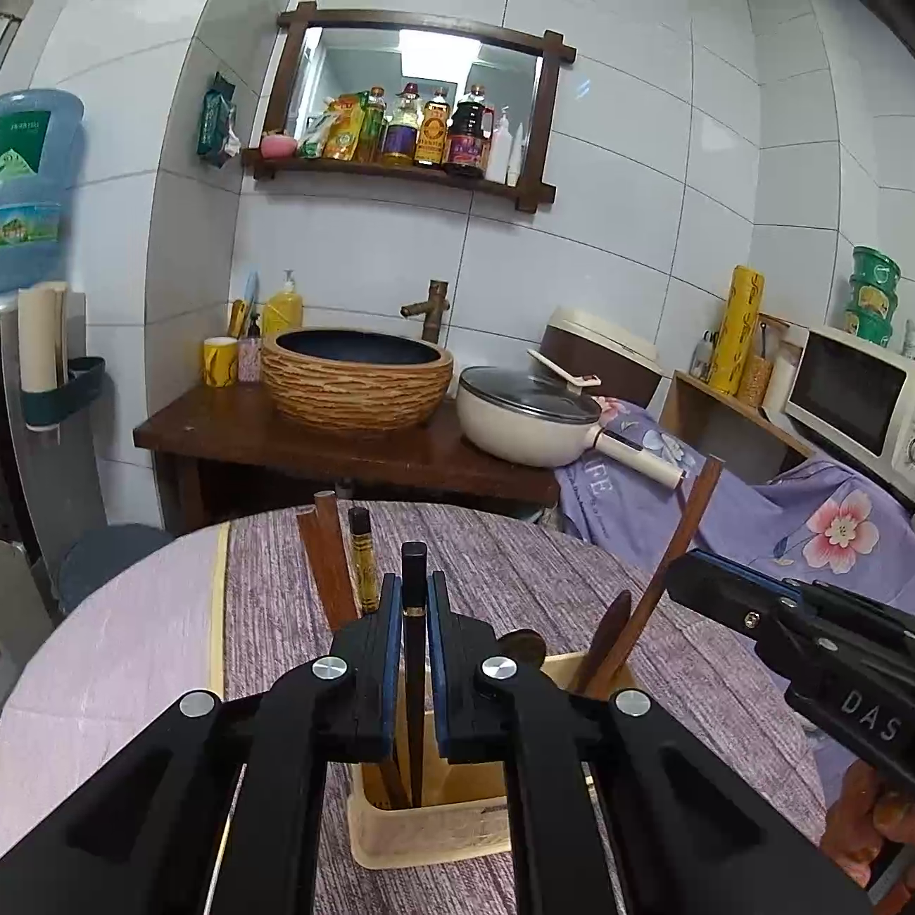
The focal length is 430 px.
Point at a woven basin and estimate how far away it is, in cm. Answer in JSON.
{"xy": [357, 380], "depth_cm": 68.2}
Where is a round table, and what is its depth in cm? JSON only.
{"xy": [122, 655], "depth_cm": 28.6}
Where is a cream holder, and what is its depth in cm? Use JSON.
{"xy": [438, 824], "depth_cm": 13.3}
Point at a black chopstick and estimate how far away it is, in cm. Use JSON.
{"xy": [414, 585], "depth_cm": 11.8}
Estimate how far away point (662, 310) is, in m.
1.02
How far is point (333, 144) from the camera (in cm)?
76.7
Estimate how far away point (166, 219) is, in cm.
61.1
